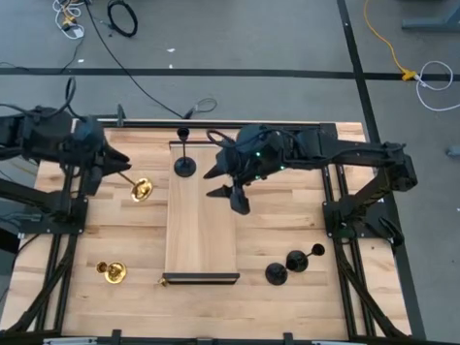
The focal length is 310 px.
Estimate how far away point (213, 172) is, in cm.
73.9
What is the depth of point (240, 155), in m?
0.655
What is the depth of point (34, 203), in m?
0.854
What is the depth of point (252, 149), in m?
0.569
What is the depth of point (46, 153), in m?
0.594
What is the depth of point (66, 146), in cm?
60.4
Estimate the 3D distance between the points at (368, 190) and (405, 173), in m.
0.170
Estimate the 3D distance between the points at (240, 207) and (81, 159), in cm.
33.8
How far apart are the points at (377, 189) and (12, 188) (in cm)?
92.5
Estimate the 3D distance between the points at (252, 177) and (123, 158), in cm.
29.0
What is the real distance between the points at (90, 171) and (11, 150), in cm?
13.9
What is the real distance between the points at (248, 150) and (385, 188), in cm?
36.8
